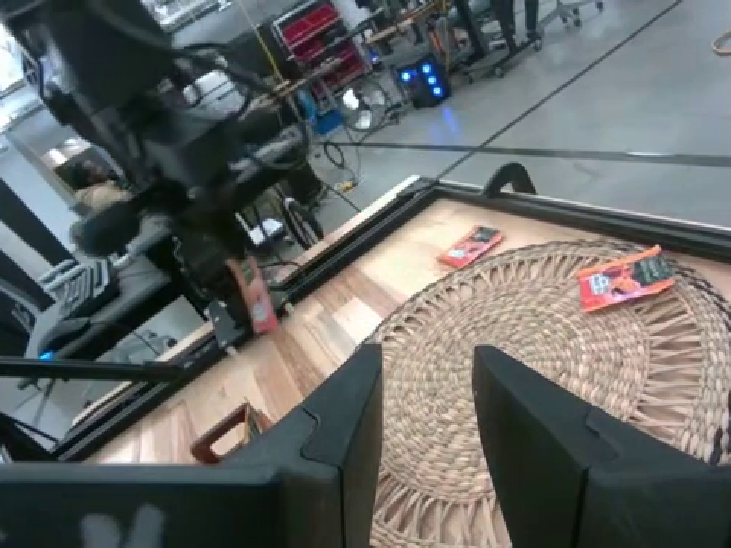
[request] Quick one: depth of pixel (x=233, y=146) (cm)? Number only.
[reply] 36.8
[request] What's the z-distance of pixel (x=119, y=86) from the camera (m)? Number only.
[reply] 0.304
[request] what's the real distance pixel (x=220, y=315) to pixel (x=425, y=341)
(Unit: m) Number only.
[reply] 0.431
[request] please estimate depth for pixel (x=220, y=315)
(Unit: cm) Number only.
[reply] 83.1
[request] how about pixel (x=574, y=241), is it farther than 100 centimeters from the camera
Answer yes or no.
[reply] no
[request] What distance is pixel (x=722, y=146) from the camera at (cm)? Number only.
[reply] 221.9
